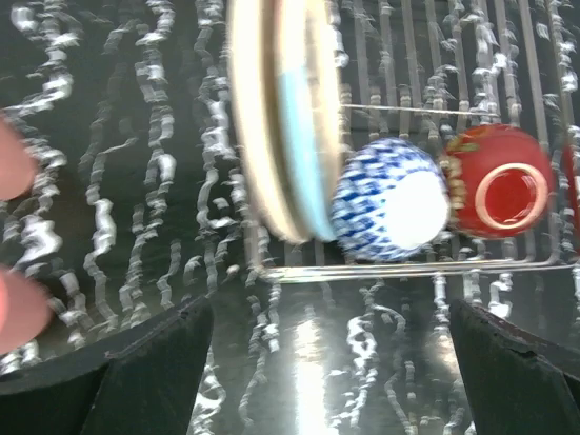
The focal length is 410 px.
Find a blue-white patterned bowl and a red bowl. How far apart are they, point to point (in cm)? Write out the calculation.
Blue-white patterned bowl: at (390, 204), depth ≈ 33.5 cm
Red bowl: at (497, 167), depth ≈ 35.6 cm
Offset in the image plane ≈ 10.3 cm
Depth offset = 35.6 - 33.5 = 2.1 cm
Distance = √(offset in the image plane² + depth offset²) = √(10.3² + 2.1²) = 10.5 cm
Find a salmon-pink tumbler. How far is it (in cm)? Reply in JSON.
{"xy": [24, 302], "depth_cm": 30.6}
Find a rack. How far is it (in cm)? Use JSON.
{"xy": [411, 90], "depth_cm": 48.6}
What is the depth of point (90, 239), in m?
0.380
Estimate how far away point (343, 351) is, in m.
0.422
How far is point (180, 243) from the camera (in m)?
0.399
